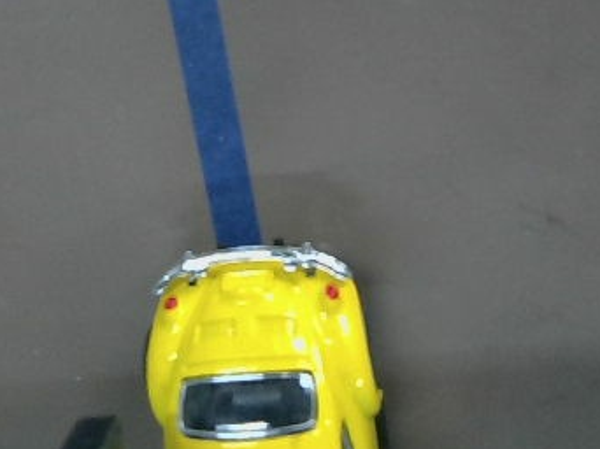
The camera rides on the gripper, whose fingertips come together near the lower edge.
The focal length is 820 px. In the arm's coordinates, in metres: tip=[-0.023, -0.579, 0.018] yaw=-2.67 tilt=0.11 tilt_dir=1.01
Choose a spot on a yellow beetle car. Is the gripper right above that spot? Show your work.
Yellow beetle car: pixel (260, 383)
Going straight down, the gripper lands at: (365, 430)
Gap right in the image ≈ -0.019 m
Gap up in the image ≈ 0.013 m
Image right, in the arm's axes = (cos(yaw), sin(yaw)) = (cos(-2.67), sin(-2.67)) = (-0.891, -0.454)
Image up, in the arm's axes = (-sin(yaw), cos(yaw)) = (0.454, -0.891)
Move = gap right × image right + gap up × image up = -0.019 × (-0.891, -0.454) + 0.013 × (0.454, -0.891) = (0.023, -0.003) m
Goal = tip + move = (-0.023, -0.579) + (0.023, -0.003) = (0.000, -0.582) m
Distance to move = √(0.023² + (-0.003)²) = 0.023 m
Lined up (within 0.02 m)? 0.023 ≥ 0.02, so no
